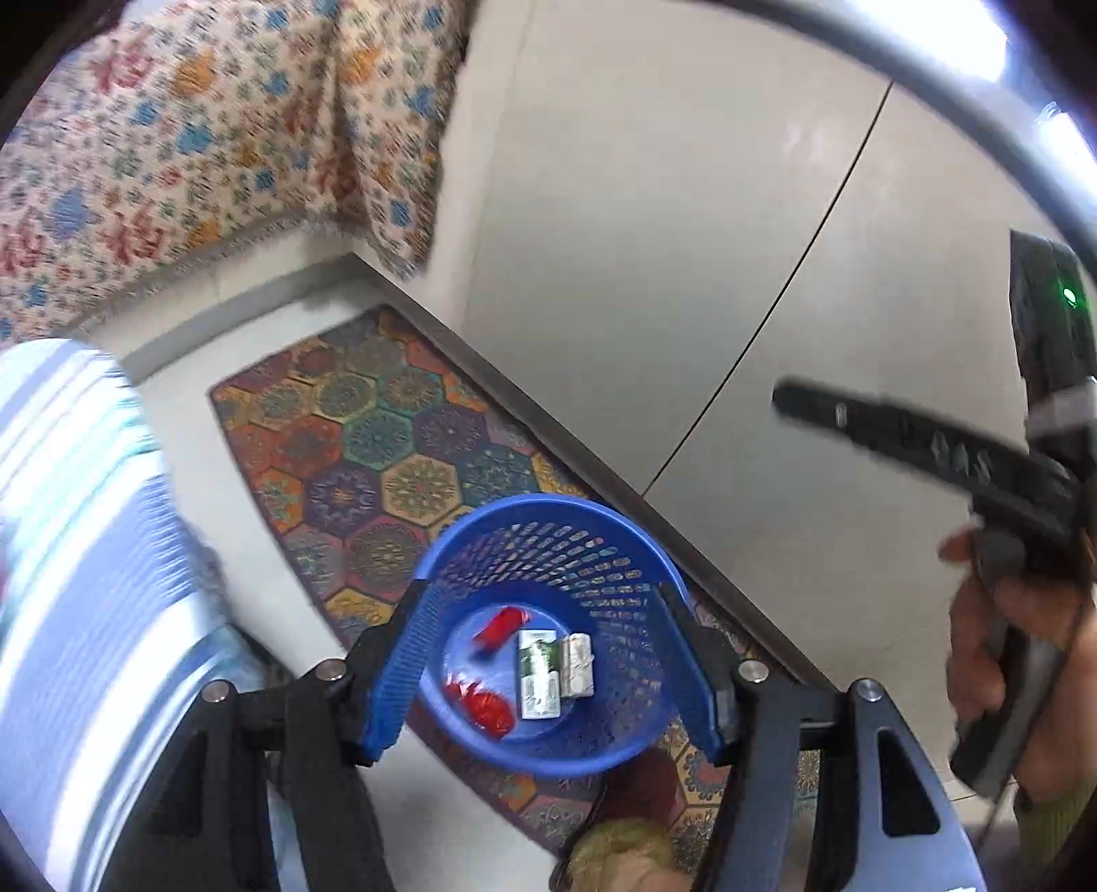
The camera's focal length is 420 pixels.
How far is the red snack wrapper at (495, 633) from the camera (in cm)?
54.8
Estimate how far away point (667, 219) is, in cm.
35.9
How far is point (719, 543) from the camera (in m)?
0.542
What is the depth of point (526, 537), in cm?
42.2
